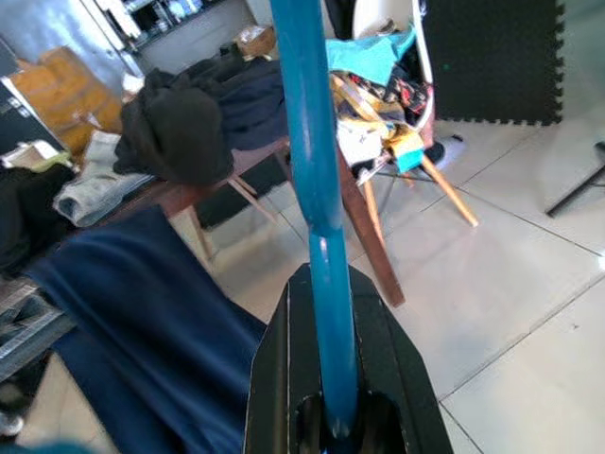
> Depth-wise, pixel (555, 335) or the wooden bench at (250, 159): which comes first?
Closer: the wooden bench at (250, 159)
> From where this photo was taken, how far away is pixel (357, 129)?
Around 96.8 centimeters.
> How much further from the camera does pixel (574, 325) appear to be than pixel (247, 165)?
Roughly 16.2 centimeters farther from the camera.
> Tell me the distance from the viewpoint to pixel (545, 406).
Looks like 82.1 centimeters.
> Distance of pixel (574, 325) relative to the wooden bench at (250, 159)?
roughly 85.5 centimeters
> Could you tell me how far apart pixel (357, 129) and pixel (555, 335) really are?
Approximately 69.4 centimeters.
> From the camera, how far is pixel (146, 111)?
Estimated at 70.8 centimeters.
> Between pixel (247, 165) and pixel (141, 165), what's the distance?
20.9 centimeters or so.
